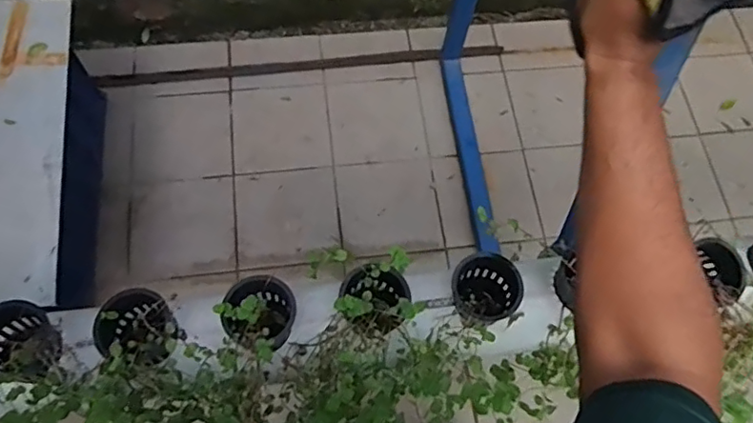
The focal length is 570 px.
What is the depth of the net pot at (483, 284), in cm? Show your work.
Endpoints: (451, 288), (524, 288)
Real size ≈ 8.5 cm
Size in the image = 524 - 451 = 73 px
Depth = focal length × real size / size in the image = 570 × 8.5 / 73 = 66.4 cm
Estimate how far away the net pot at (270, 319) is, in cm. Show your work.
Endpoints: (220, 317), (295, 317)
Real size ≈ 8.3 cm
Size in the image = 295 - 220 = 75 px
Depth = focal length × real size / size in the image = 570 × 8.3 / 75 = 63.1 cm
